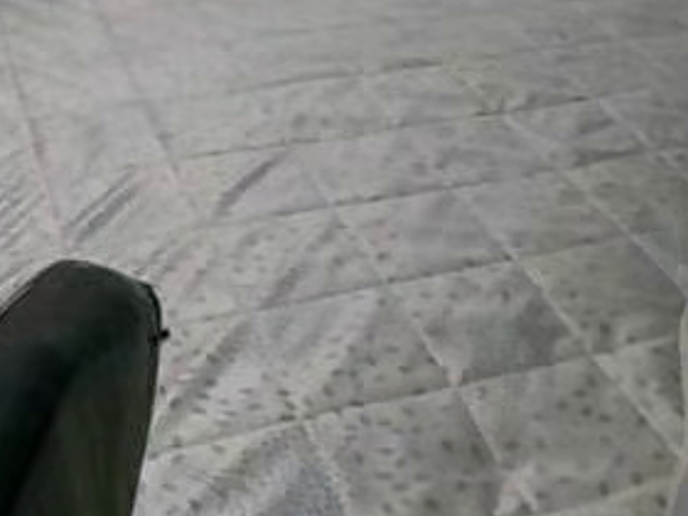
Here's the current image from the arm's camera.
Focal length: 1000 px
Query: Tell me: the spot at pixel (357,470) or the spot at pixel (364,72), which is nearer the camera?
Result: The spot at pixel (357,470)
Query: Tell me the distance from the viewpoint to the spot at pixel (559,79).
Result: 0.896 m
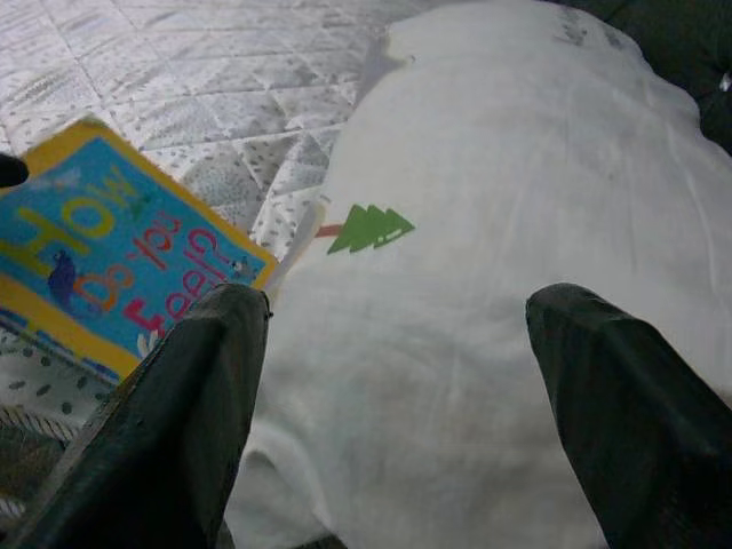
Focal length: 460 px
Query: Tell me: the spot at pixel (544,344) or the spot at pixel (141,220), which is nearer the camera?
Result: The spot at pixel (544,344)
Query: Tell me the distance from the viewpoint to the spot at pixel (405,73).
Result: 0.382 m
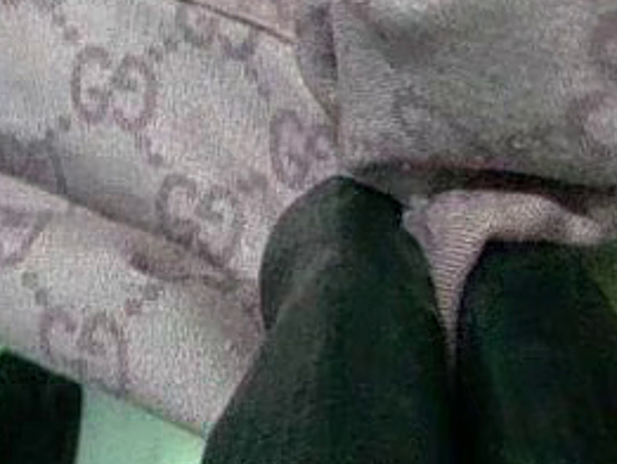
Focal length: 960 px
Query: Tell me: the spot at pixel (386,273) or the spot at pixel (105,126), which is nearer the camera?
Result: The spot at pixel (386,273)
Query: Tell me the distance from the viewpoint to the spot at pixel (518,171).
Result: 0.076 m
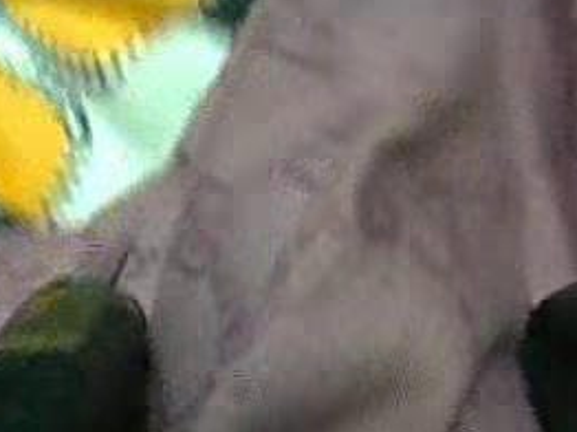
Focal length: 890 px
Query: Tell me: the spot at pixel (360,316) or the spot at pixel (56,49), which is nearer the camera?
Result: The spot at pixel (360,316)
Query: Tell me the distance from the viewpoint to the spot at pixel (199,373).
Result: 0.088 m
